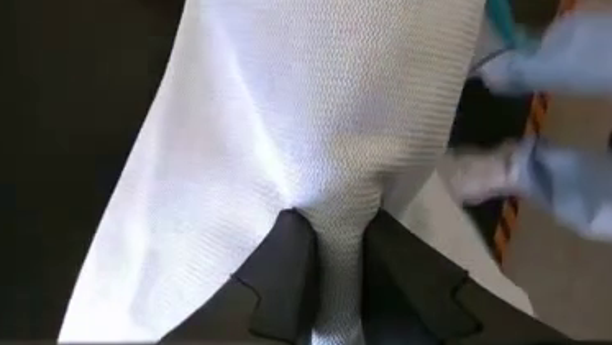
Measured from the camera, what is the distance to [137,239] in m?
0.115

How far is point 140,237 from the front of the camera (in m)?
0.115

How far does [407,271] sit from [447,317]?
1.3cm

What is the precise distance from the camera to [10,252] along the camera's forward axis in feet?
0.750

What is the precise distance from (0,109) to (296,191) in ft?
0.595

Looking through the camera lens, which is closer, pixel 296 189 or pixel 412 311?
pixel 412 311

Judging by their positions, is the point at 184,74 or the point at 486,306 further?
the point at 184,74

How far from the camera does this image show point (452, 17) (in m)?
0.097

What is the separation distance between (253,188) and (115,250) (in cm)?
4.0

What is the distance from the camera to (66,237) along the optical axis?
0.234 m

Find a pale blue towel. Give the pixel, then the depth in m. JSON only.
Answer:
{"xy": [327, 86], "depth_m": 0.093}

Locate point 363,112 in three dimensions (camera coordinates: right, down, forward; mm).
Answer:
(10, -11, 94)

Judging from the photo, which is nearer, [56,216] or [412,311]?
[412,311]

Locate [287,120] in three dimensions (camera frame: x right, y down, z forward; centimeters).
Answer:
(-0.3, -0.9, 9.6)

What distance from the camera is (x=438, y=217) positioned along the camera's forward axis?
0.114 m

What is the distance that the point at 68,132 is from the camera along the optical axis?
22.9cm

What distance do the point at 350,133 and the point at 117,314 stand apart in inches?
2.55

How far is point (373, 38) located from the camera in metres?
0.091
